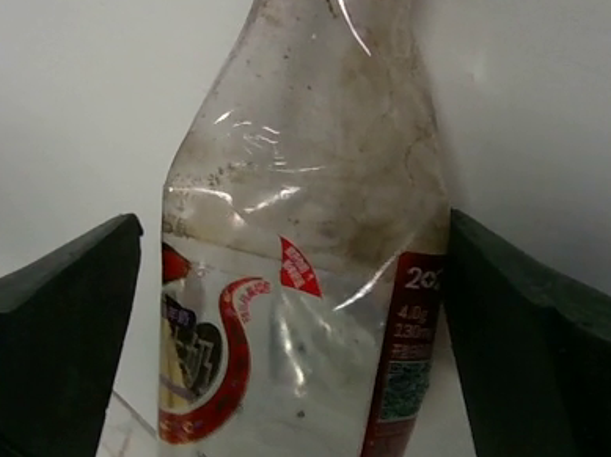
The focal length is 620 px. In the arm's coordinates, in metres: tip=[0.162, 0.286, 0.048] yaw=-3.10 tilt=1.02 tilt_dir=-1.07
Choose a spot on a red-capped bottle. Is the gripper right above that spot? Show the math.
Red-capped bottle: pixel (307, 237)
Spot straight below the gripper: (287, 227)
Offset right in the picture ~ 0.026 m
Offset up in the picture ~ 0.003 m
Picture right, in the arm's axes = (cos(yaw), sin(yaw)) = (cos(-3.10), sin(-3.10)) = (-0.999, -0.042)
Picture up, in the arm's axes = (-sin(yaw), cos(yaw)) = (0.042, -0.999)
Move = offset right * picture right + offset up * picture up = 0.026 * (-0.999, -0.042) + 0.003 * (0.042, -0.999) = (-0.026, -0.004) m
Target = tip + move = (0.162, 0.286) + (-0.026, -0.004) = (0.136, 0.282) m
Distance to move = sqrt((-0.026)**2 + (-0.004)**2) = 0.026 m
Lined up (within 0.02 m)? 0.026 >= 0.02, so no
